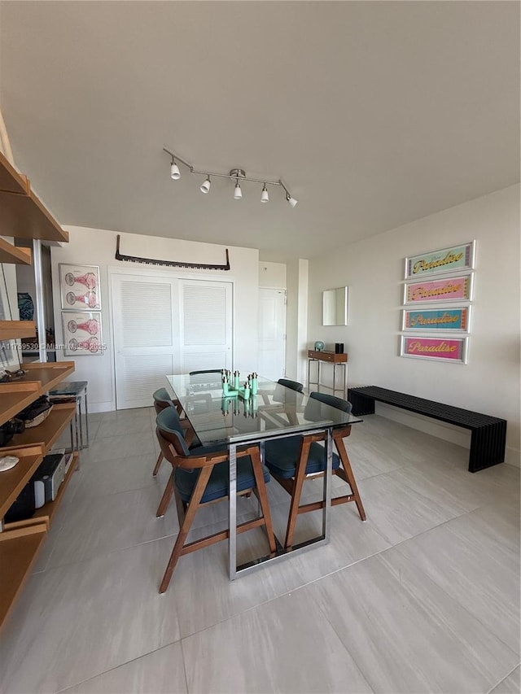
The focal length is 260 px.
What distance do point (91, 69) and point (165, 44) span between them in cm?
44

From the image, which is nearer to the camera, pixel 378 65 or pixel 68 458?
pixel 378 65

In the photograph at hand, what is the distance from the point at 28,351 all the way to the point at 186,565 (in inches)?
139

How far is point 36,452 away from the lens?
4.17 ft

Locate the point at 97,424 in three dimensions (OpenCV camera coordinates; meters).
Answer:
(-2.09, 0.99, 3.35)

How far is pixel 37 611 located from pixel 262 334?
470 cm

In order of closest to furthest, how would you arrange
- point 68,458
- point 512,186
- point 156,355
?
1. point 68,458
2. point 512,186
3. point 156,355

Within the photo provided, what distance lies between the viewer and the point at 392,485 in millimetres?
2133

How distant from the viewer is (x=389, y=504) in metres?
1.91

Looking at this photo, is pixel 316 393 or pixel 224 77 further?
pixel 316 393

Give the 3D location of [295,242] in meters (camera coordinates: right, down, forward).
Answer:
(0.56, -1.67, 4.15)

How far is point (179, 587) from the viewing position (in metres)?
1.29

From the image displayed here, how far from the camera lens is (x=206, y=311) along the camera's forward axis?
14.3 feet

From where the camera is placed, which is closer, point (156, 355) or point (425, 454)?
point (425, 454)

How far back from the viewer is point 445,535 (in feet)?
5.31

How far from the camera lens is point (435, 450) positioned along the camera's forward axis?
2.74 meters

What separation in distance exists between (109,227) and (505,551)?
16.1ft

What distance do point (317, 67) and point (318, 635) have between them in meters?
2.64

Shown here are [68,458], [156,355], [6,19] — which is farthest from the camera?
[156,355]

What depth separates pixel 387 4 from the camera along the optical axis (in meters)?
1.07

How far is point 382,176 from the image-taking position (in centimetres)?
231

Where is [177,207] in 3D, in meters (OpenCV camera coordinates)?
(-0.94, -1.56, 2.93)

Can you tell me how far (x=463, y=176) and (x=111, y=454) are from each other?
4.15m
